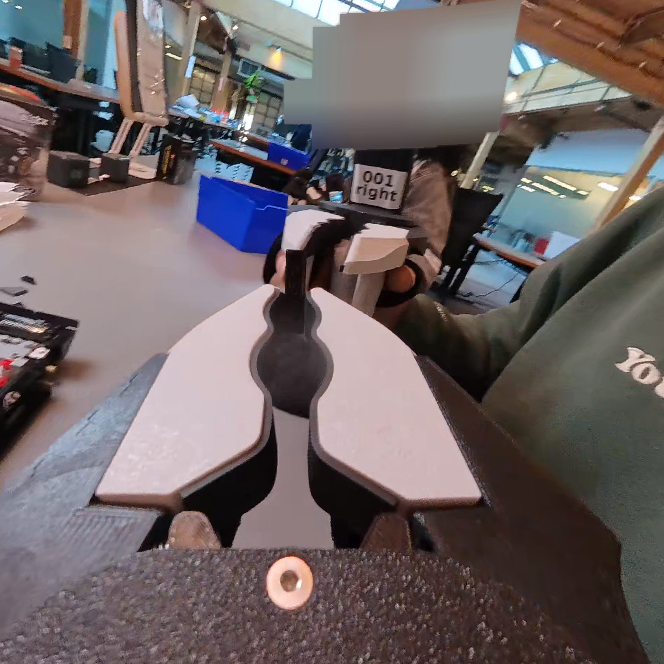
Of the two, point (223, 471) and the grey table at (117, 273), the farther is the grey table at (117, 273).
The range from the camera to point (652, 413) is 9.4 inches.
The distance between the lens and point (634, 220) is 13.5 inches.
From where the picture was taken, point (386, 436) is about 3.0 inches away.
The distance from the camera to point (222, 435) is 2.8 inches.
